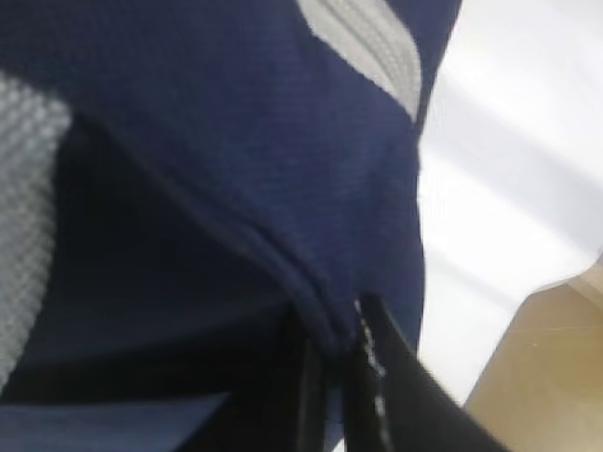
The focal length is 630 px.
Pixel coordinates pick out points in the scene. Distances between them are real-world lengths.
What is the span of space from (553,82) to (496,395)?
80.3cm

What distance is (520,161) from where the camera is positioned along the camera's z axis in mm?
352

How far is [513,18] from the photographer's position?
40.0 centimetres

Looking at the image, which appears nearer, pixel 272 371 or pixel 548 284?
pixel 272 371

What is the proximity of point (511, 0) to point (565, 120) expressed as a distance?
0.095 meters

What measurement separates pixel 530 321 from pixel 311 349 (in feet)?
3.701

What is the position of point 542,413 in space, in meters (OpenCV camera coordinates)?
(0.406, 0.314, 1.079)

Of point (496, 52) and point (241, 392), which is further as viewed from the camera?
point (496, 52)

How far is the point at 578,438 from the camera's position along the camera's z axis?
1071 millimetres

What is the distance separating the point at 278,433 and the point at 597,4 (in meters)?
0.445

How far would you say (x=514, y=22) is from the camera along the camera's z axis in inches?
15.69

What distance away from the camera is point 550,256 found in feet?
1.085

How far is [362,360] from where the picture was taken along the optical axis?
0.103 m

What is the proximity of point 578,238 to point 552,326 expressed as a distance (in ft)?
2.907

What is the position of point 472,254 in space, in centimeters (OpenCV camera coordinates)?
(8.7, 1.4, 32.0)

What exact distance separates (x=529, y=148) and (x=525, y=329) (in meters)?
0.857

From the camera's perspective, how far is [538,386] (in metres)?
1.097

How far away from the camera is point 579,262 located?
33.3 centimetres

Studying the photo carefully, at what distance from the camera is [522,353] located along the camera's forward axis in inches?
43.99

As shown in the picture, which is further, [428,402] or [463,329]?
[463,329]

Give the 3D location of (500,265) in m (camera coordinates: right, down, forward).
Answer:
(0.102, 0.020, 0.322)
